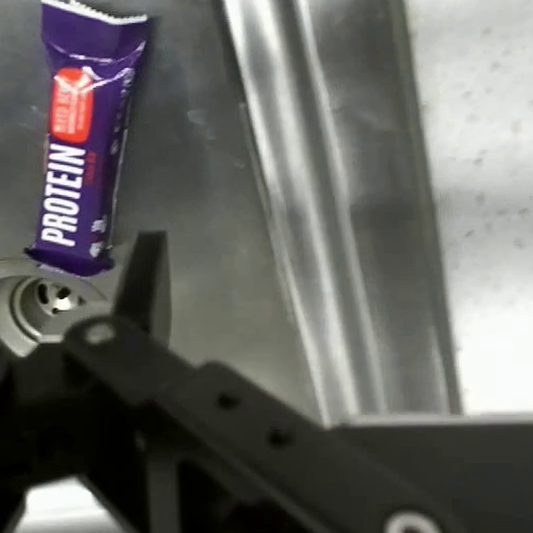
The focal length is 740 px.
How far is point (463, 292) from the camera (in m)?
0.248
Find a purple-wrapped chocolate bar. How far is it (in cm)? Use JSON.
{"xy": [93, 41], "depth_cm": 34.3}
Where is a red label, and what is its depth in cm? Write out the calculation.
Location: (71, 97)
Opposite edges: (68, 142), (76, 68)
Span in pixels = √((76 − 68)² + (142 − 68)²) = 74 px
Real span ≈ 3.6 cm
Distance from the camera = focal length × real span ÷ span in pixels = 740 × 3.6 ÷ 74 = 36.0 cm
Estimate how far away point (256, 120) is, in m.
0.234
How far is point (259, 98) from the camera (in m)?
0.230
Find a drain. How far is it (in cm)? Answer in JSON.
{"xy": [12, 307], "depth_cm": 46.9}
